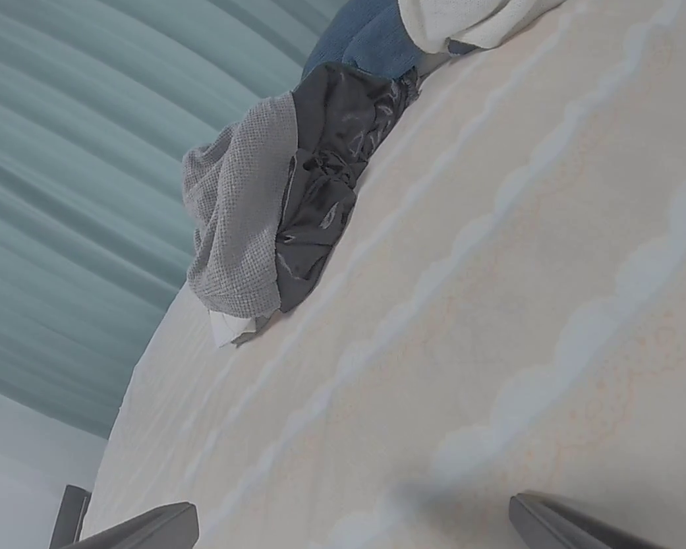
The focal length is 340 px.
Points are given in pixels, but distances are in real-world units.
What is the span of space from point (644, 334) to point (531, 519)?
58 millimetres

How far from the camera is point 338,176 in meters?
0.30

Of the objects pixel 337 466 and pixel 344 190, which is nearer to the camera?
pixel 337 466

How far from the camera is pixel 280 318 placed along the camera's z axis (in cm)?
28.2

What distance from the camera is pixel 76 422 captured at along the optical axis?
78.18 inches

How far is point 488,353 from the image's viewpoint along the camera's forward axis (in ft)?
0.37

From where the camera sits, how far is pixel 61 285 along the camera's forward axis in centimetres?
152.1

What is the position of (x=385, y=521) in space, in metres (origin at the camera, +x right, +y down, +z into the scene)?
(0.016, 0.088, 0.102)

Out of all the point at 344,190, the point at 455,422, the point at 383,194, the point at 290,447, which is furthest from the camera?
the point at 344,190

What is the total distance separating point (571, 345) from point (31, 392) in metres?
2.89

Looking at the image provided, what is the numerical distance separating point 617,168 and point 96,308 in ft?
6.92

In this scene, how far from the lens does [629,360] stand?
0.07 metres

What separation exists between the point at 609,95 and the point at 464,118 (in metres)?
0.10

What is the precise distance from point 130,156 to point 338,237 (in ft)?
4.80

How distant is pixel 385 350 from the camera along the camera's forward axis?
0.16m

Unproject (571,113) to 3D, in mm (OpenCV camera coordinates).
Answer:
(107, -81, 140)

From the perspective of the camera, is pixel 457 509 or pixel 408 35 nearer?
pixel 457 509

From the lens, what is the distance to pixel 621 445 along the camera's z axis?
0.207 ft

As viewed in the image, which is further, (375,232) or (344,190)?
(344,190)

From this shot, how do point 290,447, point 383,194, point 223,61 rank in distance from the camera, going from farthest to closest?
1. point 223,61
2. point 383,194
3. point 290,447

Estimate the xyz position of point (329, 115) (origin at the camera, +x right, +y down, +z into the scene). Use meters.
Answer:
(-0.012, -0.145, 0.304)

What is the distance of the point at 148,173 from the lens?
53.89 inches

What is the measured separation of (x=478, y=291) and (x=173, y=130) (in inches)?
59.93
